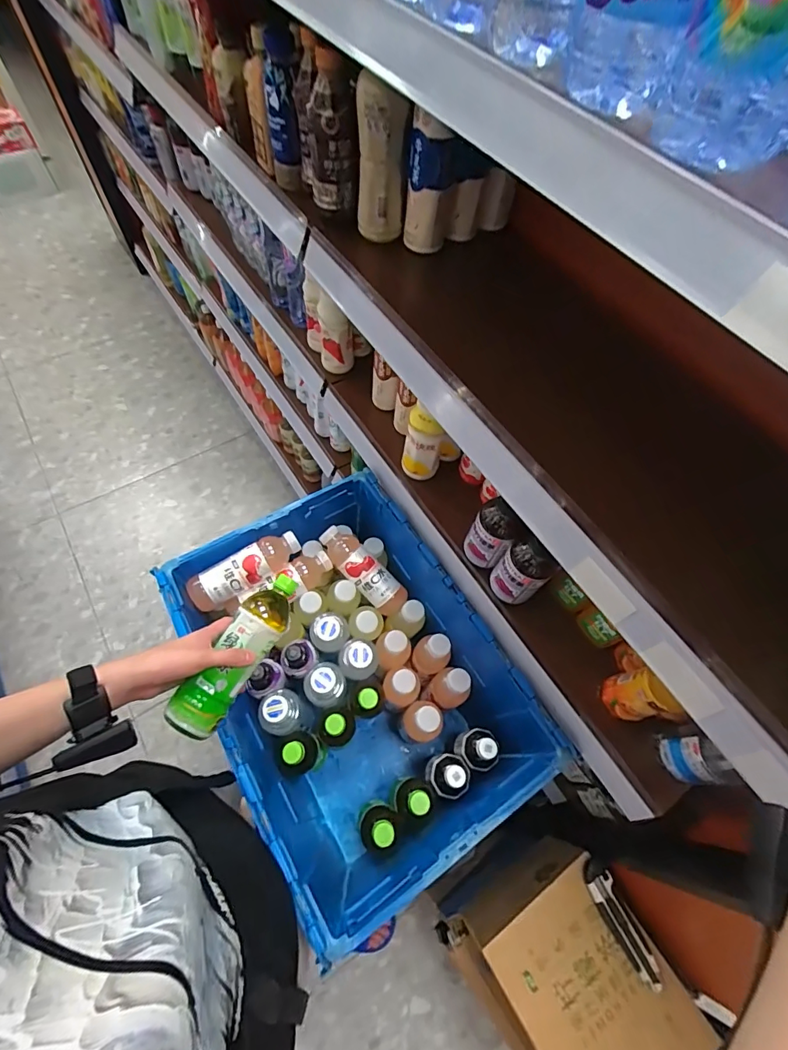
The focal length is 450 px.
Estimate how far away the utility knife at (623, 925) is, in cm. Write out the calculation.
Edge pixels: (585, 861), (663, 988)
True size across the line of sight ≈ 21.2 cm
Apparent size = sqrt((663 - 585)^2 + (988 - 861)^2) = 149 px
Depth = focal length * true size / apparent size = 450 * 21.2 / 149 = 64.0 cm
